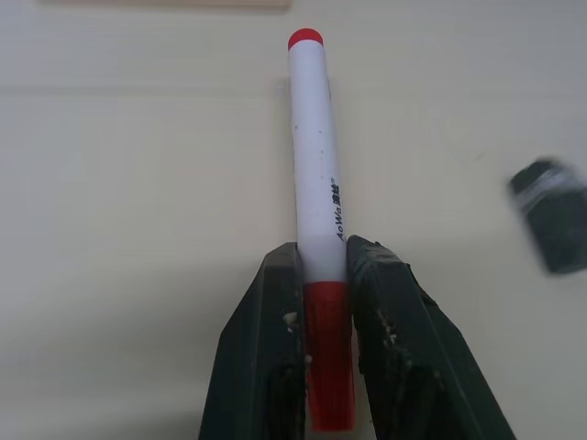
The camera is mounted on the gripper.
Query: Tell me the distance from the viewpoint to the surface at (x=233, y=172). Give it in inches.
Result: Its depth is about 5.0in.
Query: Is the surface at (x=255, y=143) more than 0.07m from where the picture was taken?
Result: yep
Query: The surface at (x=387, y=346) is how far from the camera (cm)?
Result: The surface at (x=387, y=346) sits about 6.3cm away.
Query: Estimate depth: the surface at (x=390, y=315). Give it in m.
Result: That's 0.065m.
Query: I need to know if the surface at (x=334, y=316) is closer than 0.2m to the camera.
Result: yep
